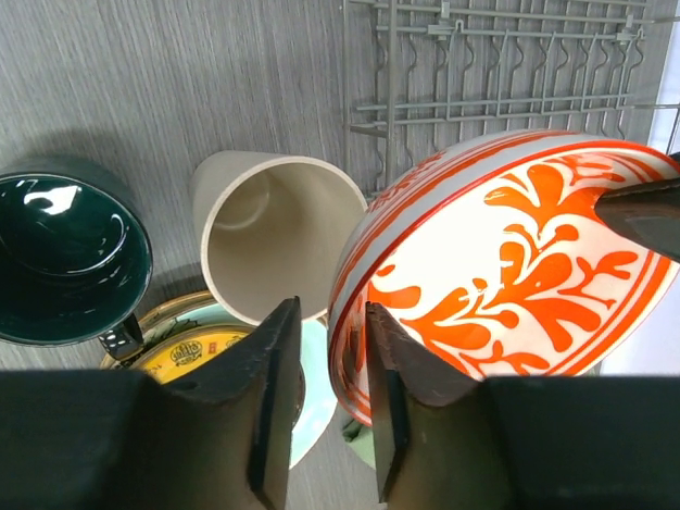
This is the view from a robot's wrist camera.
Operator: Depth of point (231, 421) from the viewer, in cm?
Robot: approx. 5.2cm
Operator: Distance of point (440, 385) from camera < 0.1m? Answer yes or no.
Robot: yes
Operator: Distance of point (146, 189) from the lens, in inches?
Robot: approx. 11.2in
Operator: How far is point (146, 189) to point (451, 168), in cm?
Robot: approx. 23.7cm
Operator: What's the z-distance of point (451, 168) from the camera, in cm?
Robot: approx. 11.1cm
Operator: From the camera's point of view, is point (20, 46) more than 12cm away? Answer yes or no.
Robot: yes
